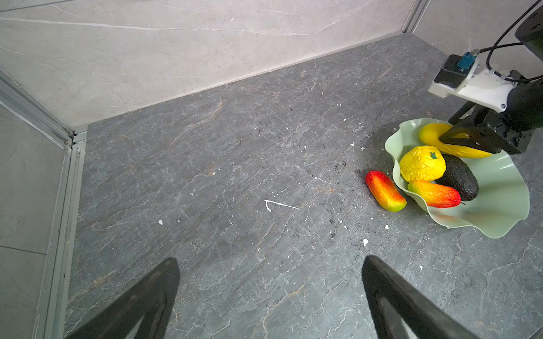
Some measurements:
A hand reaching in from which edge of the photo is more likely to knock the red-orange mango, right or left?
right
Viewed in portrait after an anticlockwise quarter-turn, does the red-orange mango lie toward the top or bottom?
top
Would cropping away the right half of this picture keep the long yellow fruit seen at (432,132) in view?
no
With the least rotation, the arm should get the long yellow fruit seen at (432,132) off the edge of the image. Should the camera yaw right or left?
left
